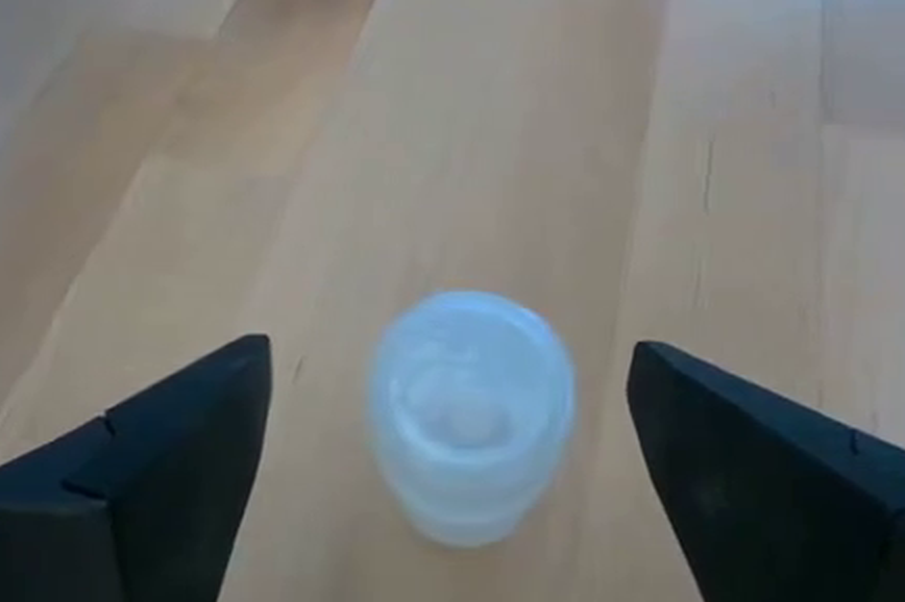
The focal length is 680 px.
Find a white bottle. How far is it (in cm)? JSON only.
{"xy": [472, 396], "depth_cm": 10.0}
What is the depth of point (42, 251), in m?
0.189
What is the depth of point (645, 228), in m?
0.178
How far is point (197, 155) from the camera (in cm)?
20.1
